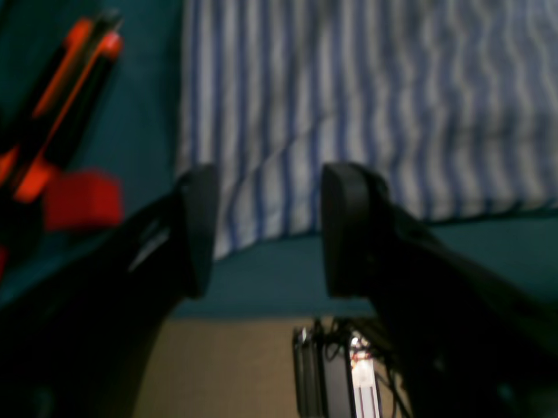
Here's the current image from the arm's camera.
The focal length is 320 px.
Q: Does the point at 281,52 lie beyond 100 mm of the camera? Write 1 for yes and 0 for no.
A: 1
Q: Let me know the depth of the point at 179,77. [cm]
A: 23.3 cm
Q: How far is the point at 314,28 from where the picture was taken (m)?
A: 0.230 m
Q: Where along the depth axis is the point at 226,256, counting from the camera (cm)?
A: 21.1 cm
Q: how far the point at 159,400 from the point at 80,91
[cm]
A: 97.3 cm
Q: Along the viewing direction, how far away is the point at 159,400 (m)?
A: 0.917 m
